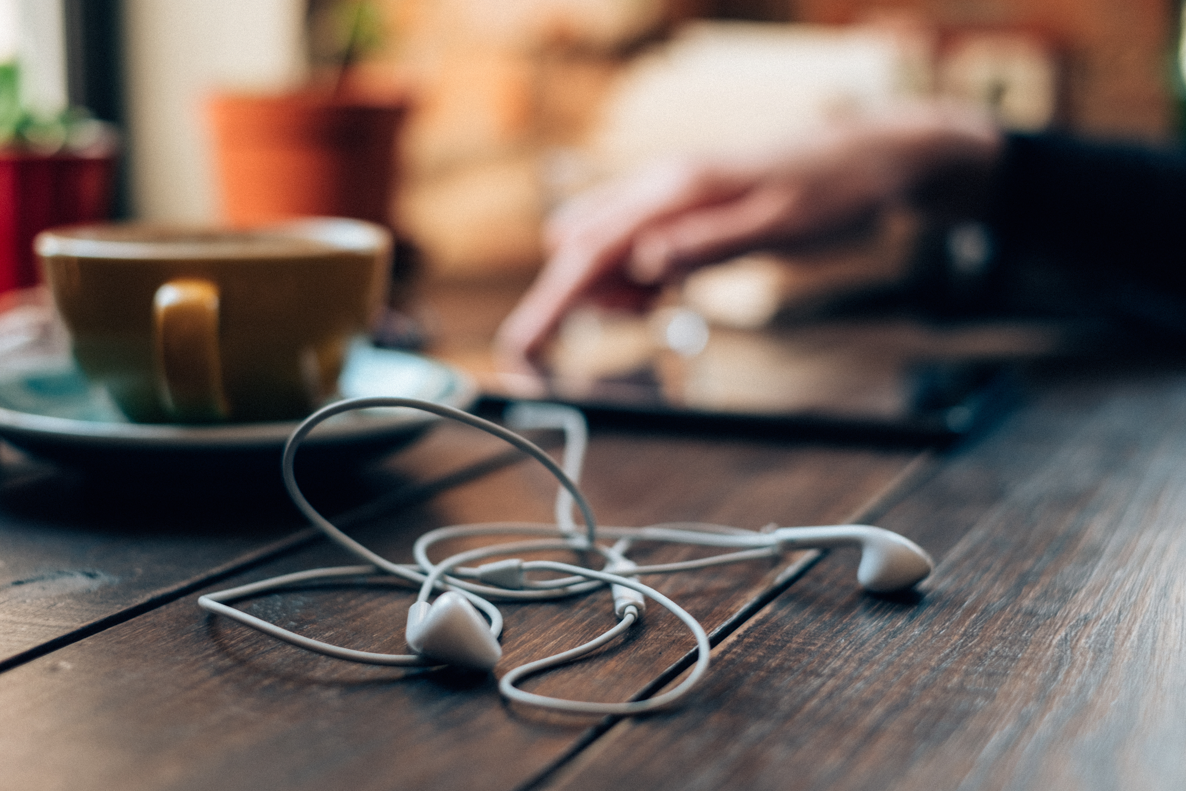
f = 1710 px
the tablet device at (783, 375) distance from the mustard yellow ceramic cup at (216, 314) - 26 centimetres
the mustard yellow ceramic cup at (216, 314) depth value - 48 centimetres
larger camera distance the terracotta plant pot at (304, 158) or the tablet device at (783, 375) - the terracotta plant pot
